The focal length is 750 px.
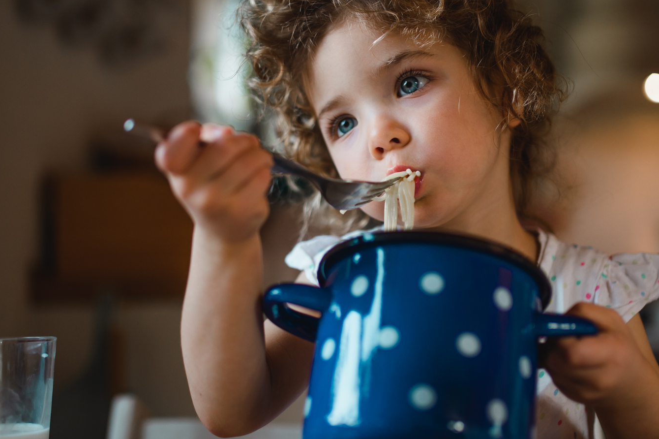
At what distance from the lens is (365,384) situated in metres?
0.37

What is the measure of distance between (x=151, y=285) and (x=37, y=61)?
587 mm

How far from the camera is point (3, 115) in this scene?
1630 millimetres

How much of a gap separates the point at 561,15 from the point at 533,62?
166 inches

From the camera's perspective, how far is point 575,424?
0.70 metres

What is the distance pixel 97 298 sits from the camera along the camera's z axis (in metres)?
1.63

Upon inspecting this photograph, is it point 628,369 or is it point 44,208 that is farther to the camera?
point 44,208

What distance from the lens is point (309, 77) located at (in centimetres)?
77

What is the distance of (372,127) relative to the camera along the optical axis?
663 millimetres

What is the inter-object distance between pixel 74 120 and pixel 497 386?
5.80 ft

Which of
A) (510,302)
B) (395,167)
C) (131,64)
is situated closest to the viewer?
(510,302)

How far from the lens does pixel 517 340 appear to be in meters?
0.38

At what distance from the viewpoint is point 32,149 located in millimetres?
1747

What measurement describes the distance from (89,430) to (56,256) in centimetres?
49

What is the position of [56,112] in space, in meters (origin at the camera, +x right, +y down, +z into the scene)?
(-0.66, -0.26, 1.85)

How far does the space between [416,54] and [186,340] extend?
336mm

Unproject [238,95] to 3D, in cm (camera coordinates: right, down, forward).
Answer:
(-28, -38, 228)

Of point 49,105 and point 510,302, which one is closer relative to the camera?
point 510,302

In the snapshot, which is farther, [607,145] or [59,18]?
[607,145]

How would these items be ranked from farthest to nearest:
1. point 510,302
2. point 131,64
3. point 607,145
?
point 607,145, point 131,64, point 510,302

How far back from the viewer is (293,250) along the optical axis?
0.85 meters

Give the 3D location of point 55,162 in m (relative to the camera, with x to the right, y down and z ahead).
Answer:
(-0.66, -0.14, 1.85)

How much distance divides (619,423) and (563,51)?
4443 mm
